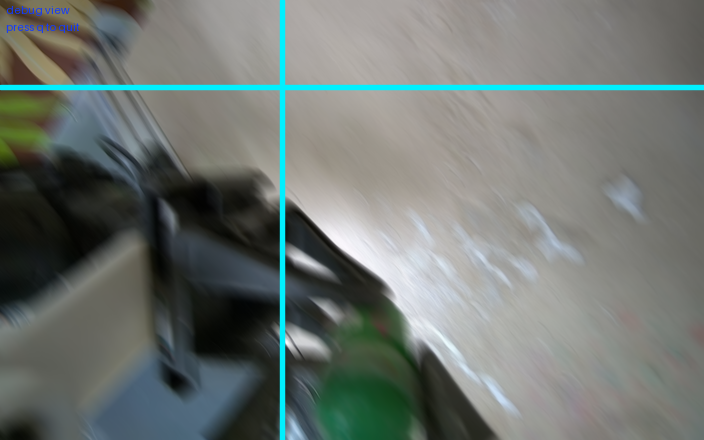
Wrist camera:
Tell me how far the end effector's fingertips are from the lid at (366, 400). Approx. 2.2 cm.
